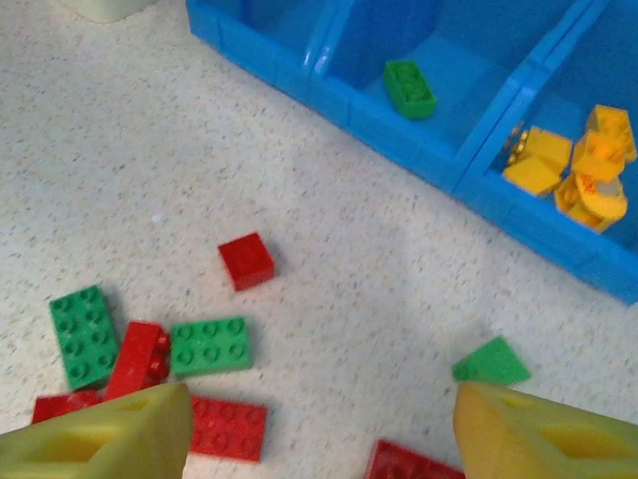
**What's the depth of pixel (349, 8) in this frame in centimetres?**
32.6 cm or so.

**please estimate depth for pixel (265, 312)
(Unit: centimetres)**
I'd estimate 30.1 cm.

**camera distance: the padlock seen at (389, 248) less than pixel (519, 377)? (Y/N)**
I can't answer that: there isn't a padlock in the photo.

